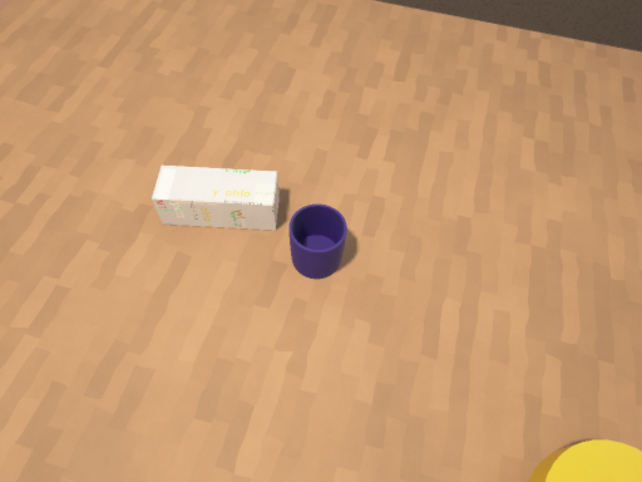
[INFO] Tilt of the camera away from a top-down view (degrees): 32°
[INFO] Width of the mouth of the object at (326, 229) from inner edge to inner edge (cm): 2.8 cm
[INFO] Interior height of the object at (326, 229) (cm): 2.9 cm
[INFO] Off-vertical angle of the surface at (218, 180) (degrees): 90°
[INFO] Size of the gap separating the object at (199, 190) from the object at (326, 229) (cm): 1.5 cm
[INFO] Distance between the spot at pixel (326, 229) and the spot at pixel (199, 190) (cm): 7.7 cm
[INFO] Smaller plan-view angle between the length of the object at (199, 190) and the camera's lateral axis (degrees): 2°
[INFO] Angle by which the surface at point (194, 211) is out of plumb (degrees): 0°
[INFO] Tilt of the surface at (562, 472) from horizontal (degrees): 0°
